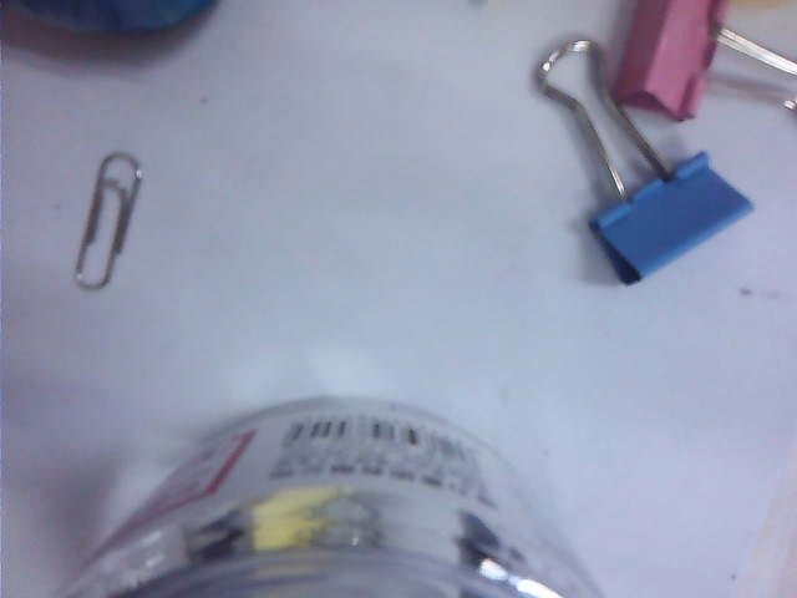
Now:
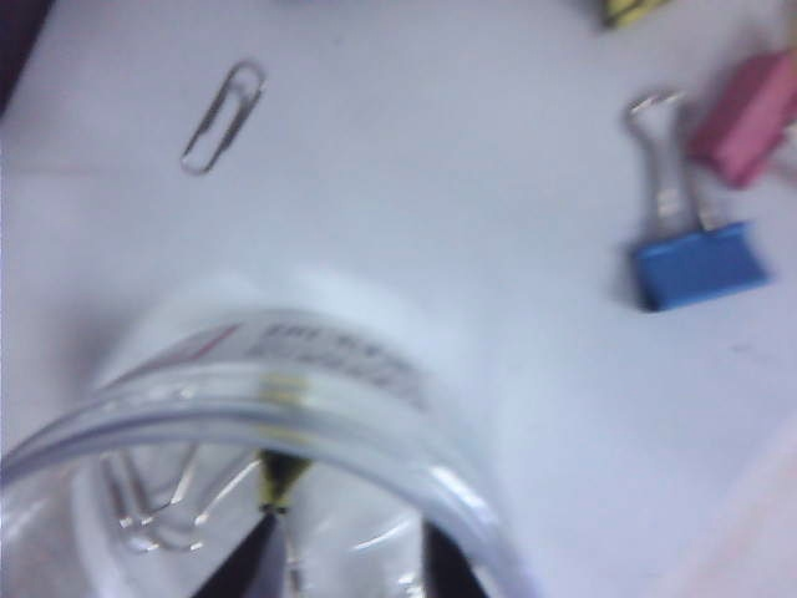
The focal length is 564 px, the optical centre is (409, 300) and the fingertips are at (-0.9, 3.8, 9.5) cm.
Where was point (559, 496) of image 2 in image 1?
[608, 516]
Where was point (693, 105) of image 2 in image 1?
[604, 47]
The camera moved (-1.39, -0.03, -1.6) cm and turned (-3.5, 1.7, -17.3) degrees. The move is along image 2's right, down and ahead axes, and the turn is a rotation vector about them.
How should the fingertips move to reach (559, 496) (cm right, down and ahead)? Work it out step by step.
In image 1: (608, 516)
Lens distortion: small
Without the rotation = (608, 516) rotated by (3.5, -1.7, 17.3) degrees = (520, 521)
Parallax in x = 520 - 559 = -39 px
Pixels from centre = 520 - 409 = 111 px
Depth = (focal length · move right - pixels from centre · move ahead) / parallax = (564 · (-1.39) - 111 · (-1.6)) / (-39) = (-783.96 - (-177.6)) / (-39) = -606.36 / (-39) = 15.5 cm
Right of the camera = (x - centre x) · depth / focal length = (559 - 409) · 15.5 / 564 = 4.1 cm
Down from the camera = (y - centre y) · depth / focal length = (496 - 300) · 15.5 / 564 = 5.4 cm
From the fingertips = (right, down, depth) - fingertips = (4.1, 5.4, 15.5) - (-0.9, 3.8, 9.5) = (5.0, 1.6, 6.0) cm
Is that point where the fingertips would close? no
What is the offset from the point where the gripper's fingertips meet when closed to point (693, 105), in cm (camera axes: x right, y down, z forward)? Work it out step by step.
In image 1: (604, 47)
Lens distortion: small
Without the rotation = (604, 47) rotated by (3.5, -1.7, 17.3) degrees = (663, 77)
Parallax in x = 663 - 693 = -30 px
Pixels from centre = 663 - 409 = 254 px
Depth = (focal length · move right - pixels from centre · move ahead) / parallax = (564 · (-1.39) - 254 · (-1.6)) / (-30) = (-783.96 - (-406.4)) / (-30) = -377.56 / (-30) = 12.6 cm
Right of the camera = (x - centre x) · depth / focal length = (693 - 409) · 12.6 / 564 = 6.3 cm
Down from the camera = (y - centre y) · depth / focal length = (105 - 300) · 12.6 / 564 = -4.4 cm
From the fingertips = (right, down, depth) - fingertips = (6.3, -4.4, 12.6) - (-0.9, 3.8, 9.5) = (7.2, -8.2, 3.1) cm
Is that point where the fingertips would close? no
